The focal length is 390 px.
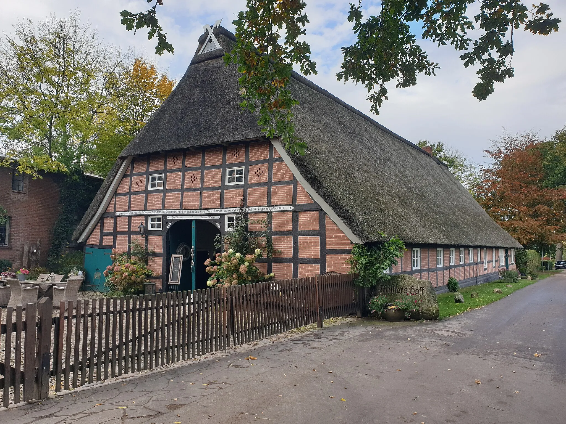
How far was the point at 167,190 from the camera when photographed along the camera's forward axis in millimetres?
14219

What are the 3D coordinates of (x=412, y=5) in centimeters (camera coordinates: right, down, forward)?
(179, -286, 538)

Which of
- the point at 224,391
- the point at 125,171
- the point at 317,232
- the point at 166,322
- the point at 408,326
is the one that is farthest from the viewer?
the point at 125,171

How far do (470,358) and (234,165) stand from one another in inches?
353

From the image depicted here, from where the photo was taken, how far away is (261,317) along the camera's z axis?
7598 mm

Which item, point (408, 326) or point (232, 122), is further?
point (232, 122)

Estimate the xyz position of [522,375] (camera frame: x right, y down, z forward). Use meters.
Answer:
(3.44, 2.35, 5.59)

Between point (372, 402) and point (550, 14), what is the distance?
17.0 feet

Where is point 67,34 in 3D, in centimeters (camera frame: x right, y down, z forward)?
(-1138, -941, 2052)

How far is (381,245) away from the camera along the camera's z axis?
10.1 metres

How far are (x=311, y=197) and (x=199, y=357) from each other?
5.72 meters

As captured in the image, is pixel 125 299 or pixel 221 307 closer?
pixel 125 299

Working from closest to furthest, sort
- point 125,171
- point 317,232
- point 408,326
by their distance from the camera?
point 408,326, point 317,232, point 125,171

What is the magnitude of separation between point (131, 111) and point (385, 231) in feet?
72.6

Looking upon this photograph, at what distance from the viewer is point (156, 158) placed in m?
14.6

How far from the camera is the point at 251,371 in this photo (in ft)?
18.4

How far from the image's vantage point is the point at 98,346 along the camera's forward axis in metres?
5.10

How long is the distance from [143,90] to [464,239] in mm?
22129

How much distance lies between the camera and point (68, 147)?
948 inches

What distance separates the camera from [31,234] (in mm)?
18672

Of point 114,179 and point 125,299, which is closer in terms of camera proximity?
point 125,299

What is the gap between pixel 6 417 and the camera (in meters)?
4.04

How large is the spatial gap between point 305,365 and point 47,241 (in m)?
18.0
